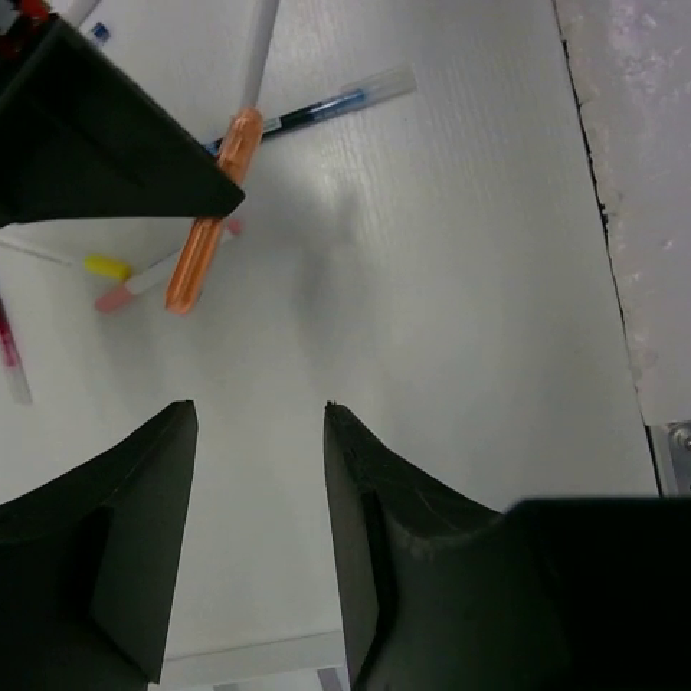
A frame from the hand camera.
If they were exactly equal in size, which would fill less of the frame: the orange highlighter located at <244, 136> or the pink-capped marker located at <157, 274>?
the pink-capped marker
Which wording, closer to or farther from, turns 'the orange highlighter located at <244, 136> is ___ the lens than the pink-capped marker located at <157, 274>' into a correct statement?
closer to
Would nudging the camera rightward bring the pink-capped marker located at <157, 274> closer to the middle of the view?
no
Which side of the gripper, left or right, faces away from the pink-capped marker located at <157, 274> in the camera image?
right
